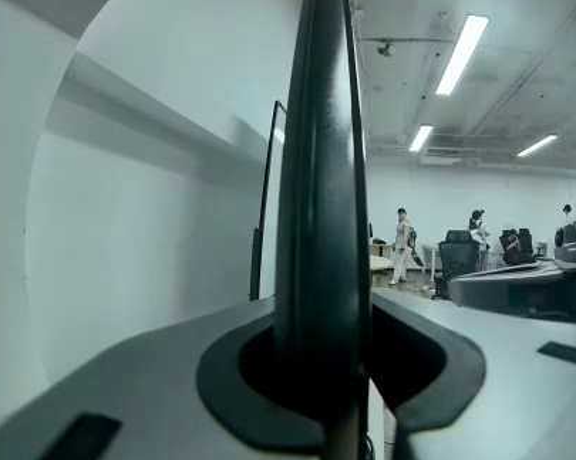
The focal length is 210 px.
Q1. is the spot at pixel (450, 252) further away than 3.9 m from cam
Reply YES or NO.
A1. NO

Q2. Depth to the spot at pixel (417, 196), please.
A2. Approx. 4.52 m

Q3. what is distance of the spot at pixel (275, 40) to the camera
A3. Approx. 1.00 m

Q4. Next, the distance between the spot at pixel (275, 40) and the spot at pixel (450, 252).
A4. Approx. 3.03 m

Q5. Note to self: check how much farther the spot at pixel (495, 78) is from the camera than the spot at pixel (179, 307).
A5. Approx. 0.91 m

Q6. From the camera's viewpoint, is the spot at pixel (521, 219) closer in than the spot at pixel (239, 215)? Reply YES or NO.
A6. NO

